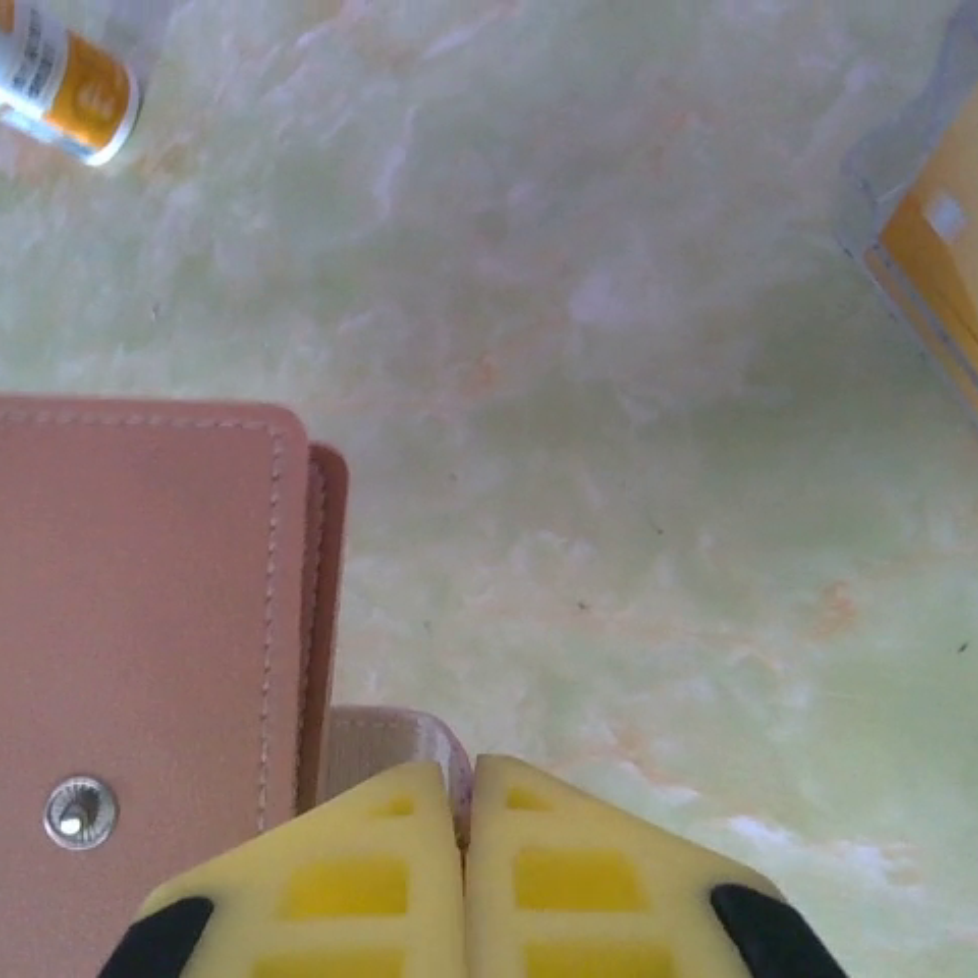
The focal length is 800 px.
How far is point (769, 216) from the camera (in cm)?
21.1
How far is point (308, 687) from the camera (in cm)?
10.3
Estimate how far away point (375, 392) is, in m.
0.276
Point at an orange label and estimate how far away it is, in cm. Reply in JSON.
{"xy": [92, 102], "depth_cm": 35.4}
